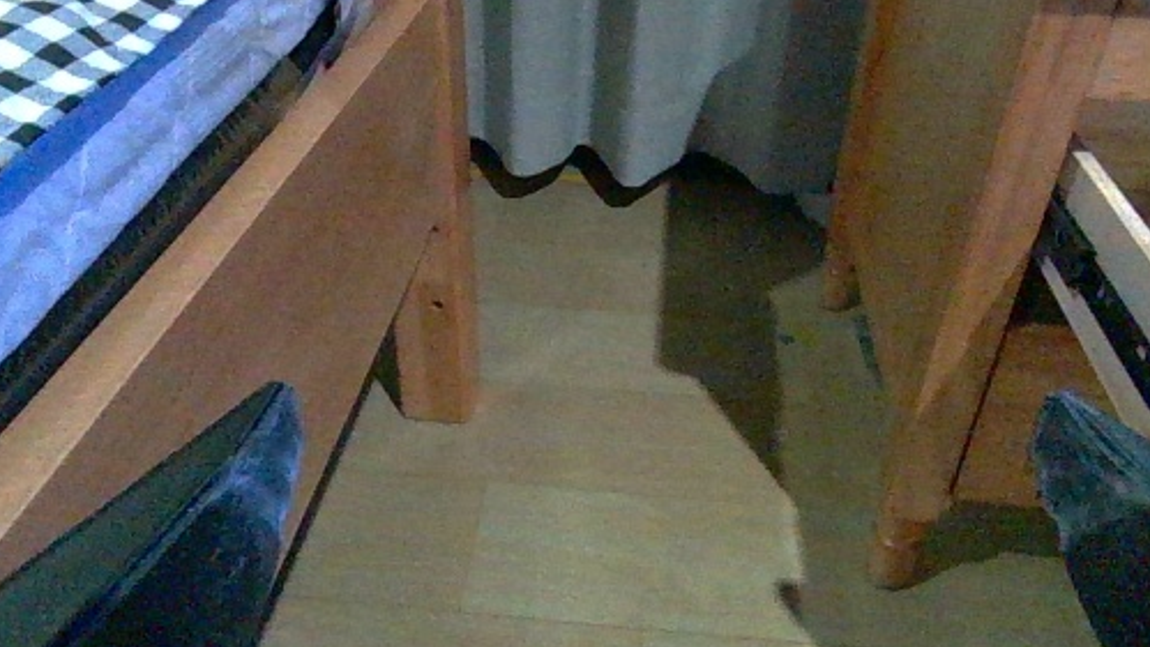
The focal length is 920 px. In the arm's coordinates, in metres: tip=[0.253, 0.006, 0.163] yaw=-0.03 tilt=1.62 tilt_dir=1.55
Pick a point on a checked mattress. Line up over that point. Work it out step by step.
Checked mattress: at (51, 8)
Spot straight below the gripper: below the image
Gap right in the image ≈ -0.185 m
Gap up in the image ≈ 0.225 m
Image right, in the arm's axes = (cos(yaw), sin(yaw)) = (cos(-0.03), sin(-0.03)) = (1.000, -0.030)
Image up, in the arm's axes = (-sin(yaw), cos(yaw)) = (0.030, 1.000)
Move = gap right × image right + gap up × image up = -0.185 × (1.000, -0.030) + 0.225 × (0.030, 1.000) = (-0.178, 0.231) m
Goal = tip + move = (0.253, 0.006) + (-0.178, 0.231) = (0.075, 0.237) m
Length of the move = √((-0.178)² + 0.231²) = 0.292 m
Already lined up (within 0.02 m)? 0.292 ≥ 0.02, so no
